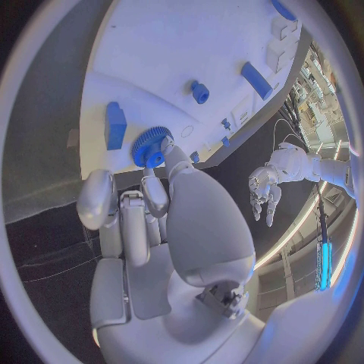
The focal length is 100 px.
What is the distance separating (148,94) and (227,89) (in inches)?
3.78

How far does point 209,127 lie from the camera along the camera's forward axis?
0.19m

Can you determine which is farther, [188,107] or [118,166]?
[118,166]

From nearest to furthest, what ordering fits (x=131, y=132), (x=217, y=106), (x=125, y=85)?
(x=125, y=85), (x=131, y=132), (x=217, y=106)

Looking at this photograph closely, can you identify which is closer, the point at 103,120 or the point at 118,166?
the point at 103,120

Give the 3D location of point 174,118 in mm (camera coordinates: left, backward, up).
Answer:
(5, -120, 63)

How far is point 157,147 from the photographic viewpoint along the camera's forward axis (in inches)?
4.70

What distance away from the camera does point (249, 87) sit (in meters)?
0.13

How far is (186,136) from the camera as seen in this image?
0.17 metres

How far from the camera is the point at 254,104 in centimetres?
19.1

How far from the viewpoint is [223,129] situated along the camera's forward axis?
0.24 m

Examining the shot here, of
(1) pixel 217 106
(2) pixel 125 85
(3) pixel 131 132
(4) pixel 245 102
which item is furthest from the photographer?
(4) pixel 245 102

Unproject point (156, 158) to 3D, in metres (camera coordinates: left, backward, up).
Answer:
(0.030, -0.131, 0.024)

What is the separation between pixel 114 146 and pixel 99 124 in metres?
0.03

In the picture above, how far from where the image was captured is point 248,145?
0.68 metres

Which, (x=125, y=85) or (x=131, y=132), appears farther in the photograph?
(x=131, y=132)

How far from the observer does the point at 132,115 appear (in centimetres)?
8.4

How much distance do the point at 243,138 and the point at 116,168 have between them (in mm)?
601

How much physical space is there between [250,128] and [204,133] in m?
0.36

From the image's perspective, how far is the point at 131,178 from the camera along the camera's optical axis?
190 mm

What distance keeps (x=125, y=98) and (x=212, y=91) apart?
90 millimetres

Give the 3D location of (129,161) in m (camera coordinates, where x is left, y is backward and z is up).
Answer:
(0.072, -0.141, 0.023)

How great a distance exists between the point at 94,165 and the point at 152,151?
75mm
